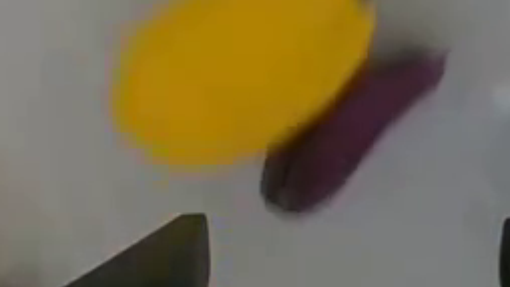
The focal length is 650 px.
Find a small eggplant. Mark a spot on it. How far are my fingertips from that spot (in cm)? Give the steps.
Where the fingertips would meet: pixel (362, 239), depth: about 10.9 cm
Small eggplant: pixel (350, 129), depth: about 16.4 cm
Ahead = object depth - fingertip depth = 16.4 - 10.9 = 5.5 cm
Right of the fingertips: about 0.2 cm
Down from the fingertips: about -1.8 cm
Straight-line distance = sqrt(ahead^2 + right^2 + down^2) = sqrt(5.5^2 + 0.2^2 + (-1.8)^2) = 5.8 cm
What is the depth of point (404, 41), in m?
0.18
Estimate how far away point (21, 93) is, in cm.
19.1
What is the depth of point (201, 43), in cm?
14.4
